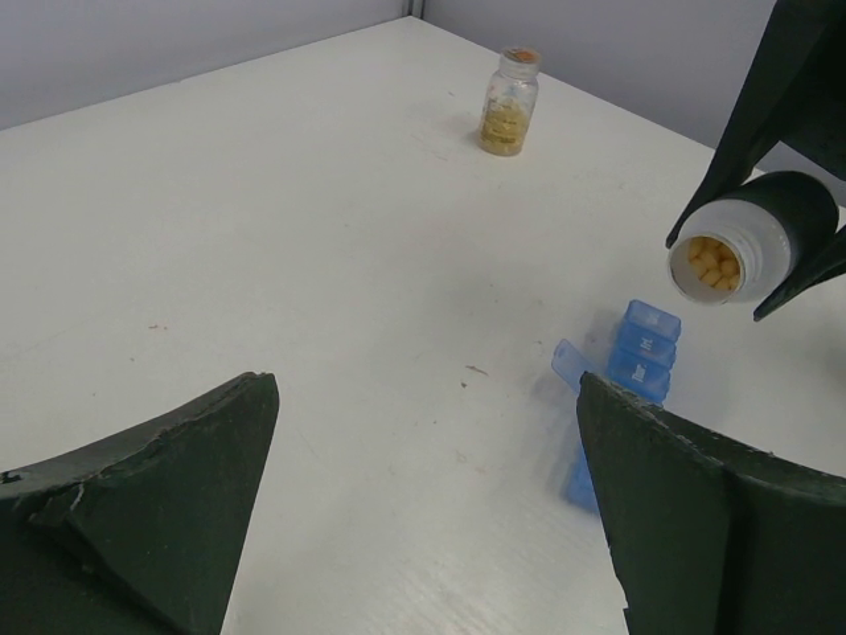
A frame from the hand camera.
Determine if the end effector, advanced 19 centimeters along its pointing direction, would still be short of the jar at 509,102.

yes

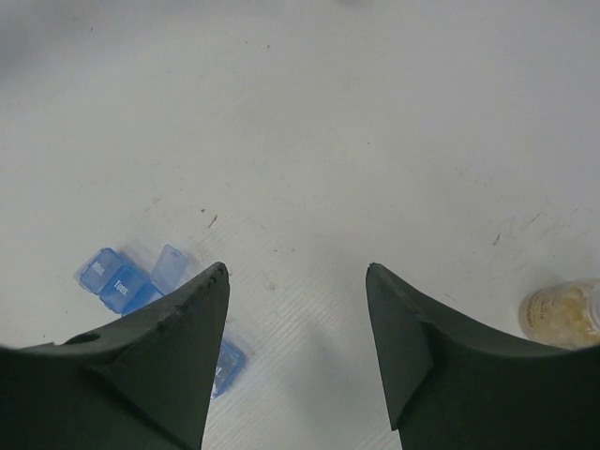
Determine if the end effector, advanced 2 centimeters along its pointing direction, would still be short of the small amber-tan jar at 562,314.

yes

